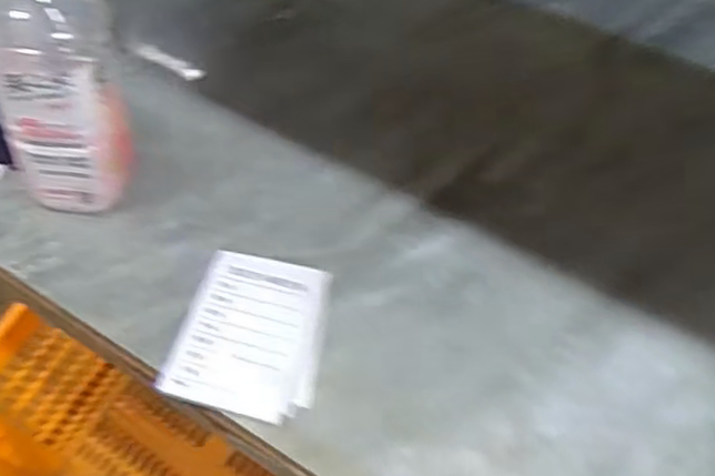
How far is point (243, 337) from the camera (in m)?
0.559
